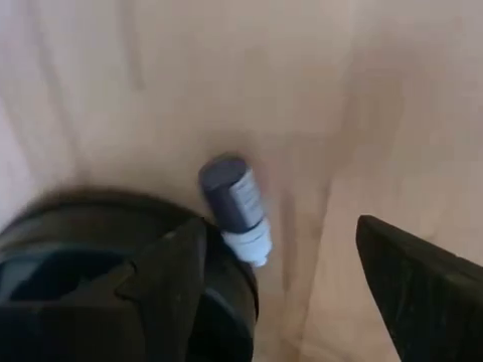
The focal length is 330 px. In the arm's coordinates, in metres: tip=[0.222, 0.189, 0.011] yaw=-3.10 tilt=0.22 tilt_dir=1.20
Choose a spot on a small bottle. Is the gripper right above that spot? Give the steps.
Small bottle: at (226, 180)
Going straight down, the gripper lands at: (283, 204)
Gap right in the image: about -0.019 m
Gap up in the image: about 0.016 m
Image right, in the arm's axes = (cos(yaw), sin(yaw)) = (cos(-3.10), sin(-3.10)) = (-0.999, -0.042)
Image up, in the arm's axes = (-sin(yaw), cos(yaw)) = (0.042, -0.999)
Move = gap right * image right + gap up * image up = -0.019 * (-0.999, -0.042) + 0.016 * (0.042, -0.999) = (0.020, -0.015) m
Goal = tip + move = (0.222, 0.189) + (0.020, -0.015) = (0.242, 0.174) m
Distance to move = sqrt(0.020^2 + (-0.015)^2) = 0.025 m
Lined up (within 0.02 m)? 0.025 >= 0.02, so no
